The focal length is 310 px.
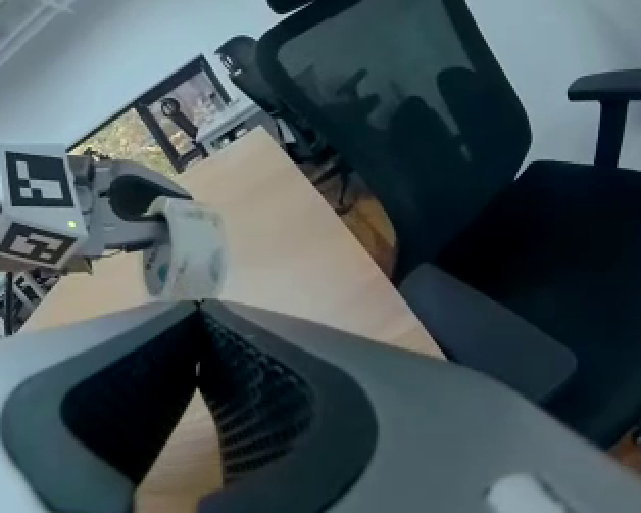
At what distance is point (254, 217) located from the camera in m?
0.553

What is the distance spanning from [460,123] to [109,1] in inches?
127.73

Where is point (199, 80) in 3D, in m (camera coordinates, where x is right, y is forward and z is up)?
(-1.140, 2.587, 1.740)

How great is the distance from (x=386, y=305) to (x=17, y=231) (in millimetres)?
301

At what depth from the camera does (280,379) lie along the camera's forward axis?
88mm

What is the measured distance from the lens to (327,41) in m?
0.492

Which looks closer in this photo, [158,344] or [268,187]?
[158,344]

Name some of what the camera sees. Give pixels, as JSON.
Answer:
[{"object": "tape", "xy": [188, 244]}]

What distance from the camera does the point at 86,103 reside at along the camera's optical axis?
2249 mm

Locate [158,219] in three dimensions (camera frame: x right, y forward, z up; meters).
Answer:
(-0.147, 0.260, 0.028)

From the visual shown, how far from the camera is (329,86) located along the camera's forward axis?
508 mm

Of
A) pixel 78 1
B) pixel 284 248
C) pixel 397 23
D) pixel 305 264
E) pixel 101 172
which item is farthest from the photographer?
pixel 78 1

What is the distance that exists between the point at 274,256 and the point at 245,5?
8.855ft

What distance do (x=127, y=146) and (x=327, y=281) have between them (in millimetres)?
3375

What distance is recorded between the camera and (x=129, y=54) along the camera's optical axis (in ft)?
7.027

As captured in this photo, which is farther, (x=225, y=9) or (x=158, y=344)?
(x=225, y=9)

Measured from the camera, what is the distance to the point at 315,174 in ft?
6.769

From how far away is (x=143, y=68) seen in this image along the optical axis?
7.471 ft
